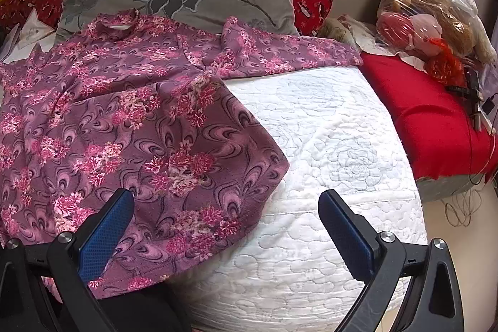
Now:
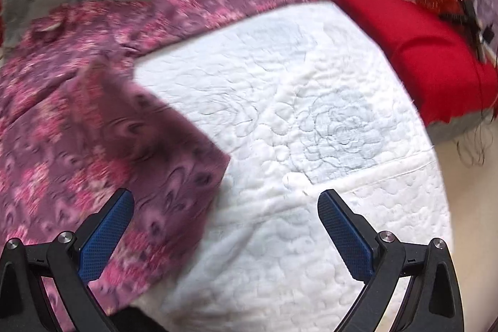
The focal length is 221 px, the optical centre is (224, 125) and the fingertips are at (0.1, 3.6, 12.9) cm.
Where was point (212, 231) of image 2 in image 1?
[267, 215]
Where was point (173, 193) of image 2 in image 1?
[251, 182]
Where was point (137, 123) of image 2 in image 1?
[232, 130]
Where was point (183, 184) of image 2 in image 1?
[259, 177]
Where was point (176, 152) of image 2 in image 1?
[257, 155]
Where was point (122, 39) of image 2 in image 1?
[195, 61]
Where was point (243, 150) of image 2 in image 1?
[292, 165]
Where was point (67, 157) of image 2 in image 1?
[146, 143]
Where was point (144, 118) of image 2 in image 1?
[239, 128]
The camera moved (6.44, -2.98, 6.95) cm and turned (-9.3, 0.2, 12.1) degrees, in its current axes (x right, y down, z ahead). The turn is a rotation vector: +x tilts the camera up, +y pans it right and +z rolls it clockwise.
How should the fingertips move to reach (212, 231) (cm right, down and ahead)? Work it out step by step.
In image 1: (267, 215)
Lens distortion: too large to triangulate
Depth ≈ 14.5 cm
Right of the camera ≈ -0.9 cm
Down from the camera ≈ 7.6 cm
Offset = (right, down, depth) - fingertips = (-0.9, 7.6, 14.5) - (0.1, 3.6, 12.9) = (-1.0, 4.0, 1.6) cm
Between the fingers? no
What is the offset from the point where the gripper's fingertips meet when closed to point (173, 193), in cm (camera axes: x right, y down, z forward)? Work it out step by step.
In image 1: (251, 182)
Lens distortion: small
Corrected for the turn = (251, 182) rotated by (9.3, -0.2, -12.1) degrees = (257, 139)
Disparity in x = 257 - 173 = 84 px
Pixels from centre = 257 - 224 = 33 px
Depth = (focal length · move right - pixels from centre · move ahead) / disparity = (221 · 6.44 - 33 · 6.95) / 84 = (1423.24 - 229.35) / 84 = 1193.89 / 84 = 14.2 cm
Right of the camera ≈ -3.5 cm
Down from the camera ≈ 4.6 cm
Offset = (right, down, depth) - fingertips = (-3.5, 4.6, 14.2) - (0.1, 3.6, 12.9) = (-3.6, 1.0, 1.3) cm
Between the fingers? maybe
